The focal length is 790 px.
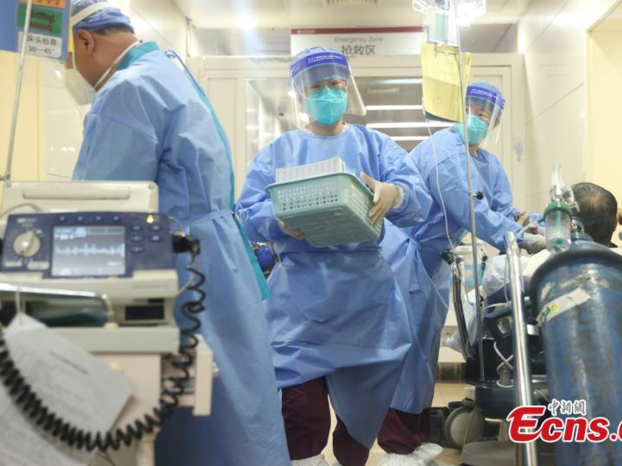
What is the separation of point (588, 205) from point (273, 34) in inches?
198

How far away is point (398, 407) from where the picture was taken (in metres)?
2.93

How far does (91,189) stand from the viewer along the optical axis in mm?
1442

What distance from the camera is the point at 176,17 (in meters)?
6.22

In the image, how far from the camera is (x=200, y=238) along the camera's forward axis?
71.7 inches

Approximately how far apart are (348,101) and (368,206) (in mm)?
706

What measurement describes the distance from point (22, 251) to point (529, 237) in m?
2.11

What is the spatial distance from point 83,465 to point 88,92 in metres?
1.16

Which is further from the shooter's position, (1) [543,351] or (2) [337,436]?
(2) [337,436]

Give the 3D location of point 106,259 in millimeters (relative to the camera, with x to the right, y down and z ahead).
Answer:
(-321, 42, 1236)

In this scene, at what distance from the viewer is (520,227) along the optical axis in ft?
10.8

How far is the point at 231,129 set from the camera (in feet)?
19.6

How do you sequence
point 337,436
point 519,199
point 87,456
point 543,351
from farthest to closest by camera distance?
point 519,199, point 337,436, point 543,351, point 87,456

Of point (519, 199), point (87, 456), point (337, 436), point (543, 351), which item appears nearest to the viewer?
point (87, 456)

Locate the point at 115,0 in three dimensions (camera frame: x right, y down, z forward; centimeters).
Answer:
(-114, -136, 459)

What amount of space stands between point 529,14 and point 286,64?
2027 mm

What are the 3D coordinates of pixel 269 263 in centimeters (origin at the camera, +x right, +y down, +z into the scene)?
(-17, 12, 321)

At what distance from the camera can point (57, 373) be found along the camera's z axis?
3.75 ft

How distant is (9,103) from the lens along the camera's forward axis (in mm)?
3729

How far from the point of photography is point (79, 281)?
1192mm

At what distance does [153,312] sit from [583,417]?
1.11m

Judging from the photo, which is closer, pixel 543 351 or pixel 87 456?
pixel 87 456

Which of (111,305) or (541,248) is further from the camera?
(541,248)
